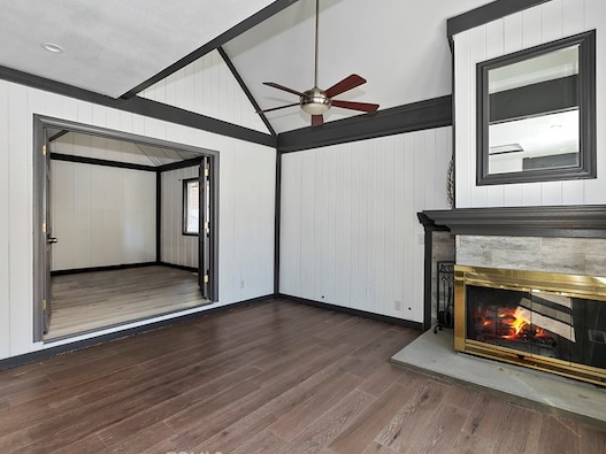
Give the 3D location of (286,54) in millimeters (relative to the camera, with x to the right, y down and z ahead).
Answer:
(-211, -2321, 4368)

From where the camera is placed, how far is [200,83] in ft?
15.1

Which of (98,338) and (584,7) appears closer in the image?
(584,7)

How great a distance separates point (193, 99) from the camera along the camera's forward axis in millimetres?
4521

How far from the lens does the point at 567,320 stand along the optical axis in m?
2.72

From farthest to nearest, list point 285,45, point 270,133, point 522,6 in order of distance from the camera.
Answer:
point 270,133 → point 285,45 → point 522,6

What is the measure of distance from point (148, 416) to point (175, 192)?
7168 millimetres

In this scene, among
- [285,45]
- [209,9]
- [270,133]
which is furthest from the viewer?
[270,133]

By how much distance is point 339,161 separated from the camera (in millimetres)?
4924

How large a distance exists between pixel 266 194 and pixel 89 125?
267 cm

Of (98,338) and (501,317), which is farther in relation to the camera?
(98,338)

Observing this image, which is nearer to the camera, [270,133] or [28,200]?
[28,200]

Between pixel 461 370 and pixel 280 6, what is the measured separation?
10.6 ft

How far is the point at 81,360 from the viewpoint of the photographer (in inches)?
130

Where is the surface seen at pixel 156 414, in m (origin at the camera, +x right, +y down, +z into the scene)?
(-1.05, 1.35, 2.39)

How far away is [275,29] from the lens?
4153 millimetres

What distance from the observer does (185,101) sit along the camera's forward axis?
14.6 feet

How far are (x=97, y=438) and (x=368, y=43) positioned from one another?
14.4 ft

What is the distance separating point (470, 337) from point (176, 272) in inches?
263

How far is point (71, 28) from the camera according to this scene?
2.36 metres

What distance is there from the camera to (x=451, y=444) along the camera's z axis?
2.06 meters

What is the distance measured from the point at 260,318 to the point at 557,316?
3359 mm

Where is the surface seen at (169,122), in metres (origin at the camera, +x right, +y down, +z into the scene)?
(-1.73, -1.36, 4.27)
